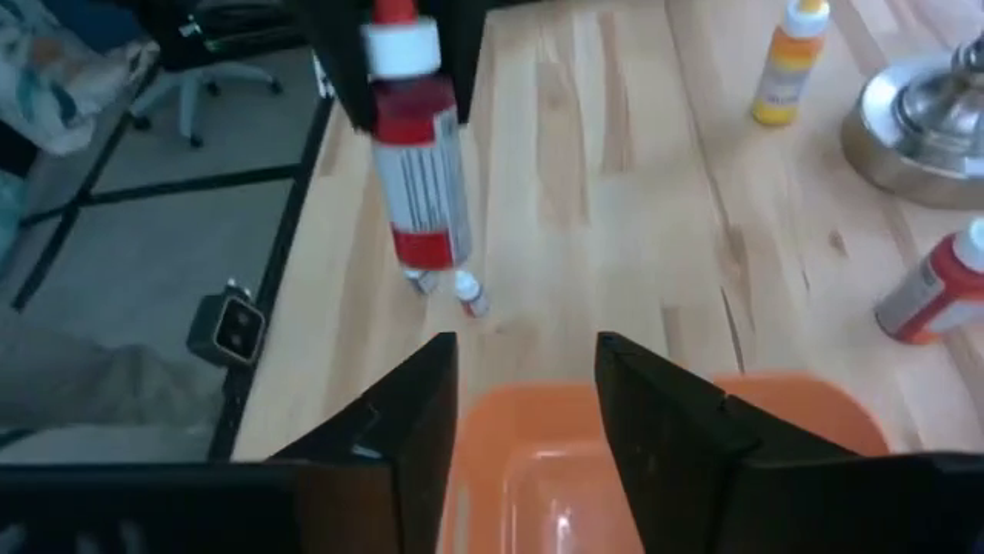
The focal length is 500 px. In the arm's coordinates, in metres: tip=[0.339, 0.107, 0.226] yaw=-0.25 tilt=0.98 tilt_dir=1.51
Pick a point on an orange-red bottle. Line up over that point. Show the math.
Orange-red bottle: pixel (934, 302)
Where the gripper would land: (612, 517)
Offset right in the picture ~ 0.190 m
Offset up in the picture ~ 0.095 m
Picture right, in the arm's axes = (cos(yaw), sin(yaw)) = (cos(-0.25), sin(-0.25)) = (0.969, -0.247)
Picture up, in the arm's axes = (-sin(yaw), cos(yaw)) = (0.247, 0.969)
Move = offset right * picture right + offset up * picture up = 0.190 * (0.969, -0.247) + 0.095 * (0.247, 0.969) = (0.208, 0.045) m
Target = tip + move = (0.339, 0.107) + (0.208, 0.045) = (0.547, 0.152) m
Length of the move = sqrt(0.208**2 + 0.045**2) = 0.213 m
Lined up to begin with (within 0.02 m)? 0.213 >= 0.02, so no
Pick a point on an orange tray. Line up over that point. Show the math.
Orange tray: pixel (534, 502)
Where the gripper would land: (612, 517)
Offset right in the picture ~ -0.046 m
Offset up in the picture ~ 0.011 m
Picture right, in the arm's axes = (cos(yaw), sin(yaw)) = (cos(-0.25), sin(-0.25)) = (0.969, -0.247)
Picture up, in the arm's axes = (-sin(yaw), cos(yaw)) = (0.247, 0.969)
Move = offset right * picture right + offset up * picture up = -0.046 * (0.969, -0.247) + 0.011 * (0.247, 0.969) = (-0.042, 0.022) m
Target = tip + move = (0.339, 0.107) + (-0.042, 0.022) = (0.297, 0.129) m
Length of the move = sqrt((-0.042)**2 + 0.022**2) = 0.047 m
Lined up to begin with (within 0.02 m)? 0.047 >= 0.02, so no
